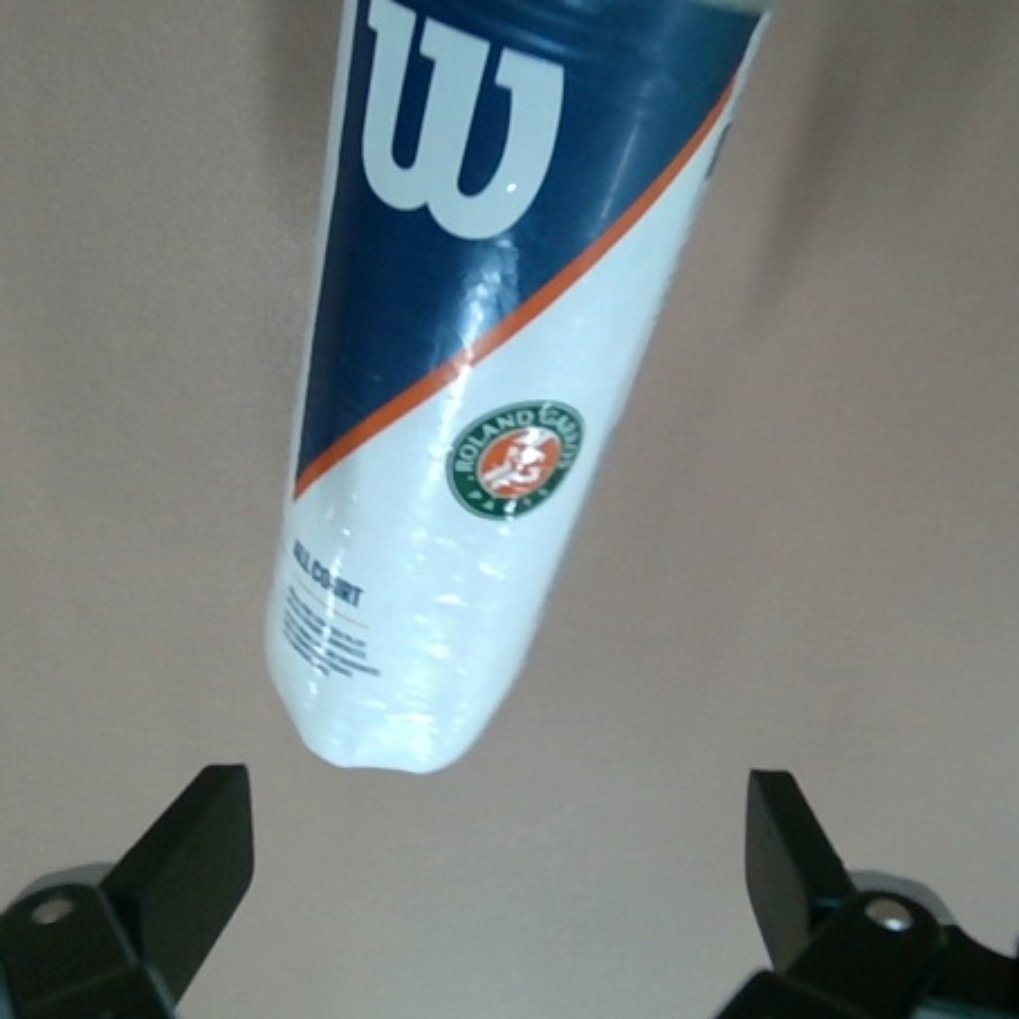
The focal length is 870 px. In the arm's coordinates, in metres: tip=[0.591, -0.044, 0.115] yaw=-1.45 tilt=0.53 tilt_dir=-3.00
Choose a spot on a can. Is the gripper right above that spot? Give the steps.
Can: at (533, 97)
Spot straight below the gripper: (504, 625)
Gap right in the picture ~ 0.010 m
Gap up in the picture ~ 0.118 m
Picture right, in the arm's axes = (cos(yaw), sin(yaw)) = (cos(-1.45), sin(-1.45)) = (0.121, -0.993)
Picture up, in the arm's axes = (-sin(yaw), cos(yaw)) = (0.993, 0.121)
Move = gap right * picture right + gap up * picture up = 0.010 * (0.121, -0.993) + 0.118 * (0.993, 0.121) = (0.118, 0.004) m
Target = tip + move = (0.591, -0.044) + (0.118, 0.004) = (0.709, -0.040) m
Distance to move = sqrt(0.118**2 + 0.004**2) = 0.118 m
Lined up (within 0.02 m)? 0.118 >= 0.02, so no
